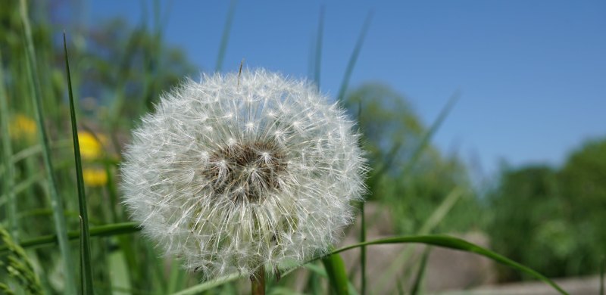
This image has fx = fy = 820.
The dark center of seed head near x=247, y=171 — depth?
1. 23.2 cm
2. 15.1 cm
2.
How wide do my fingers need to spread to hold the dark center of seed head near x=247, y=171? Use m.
0.014 m
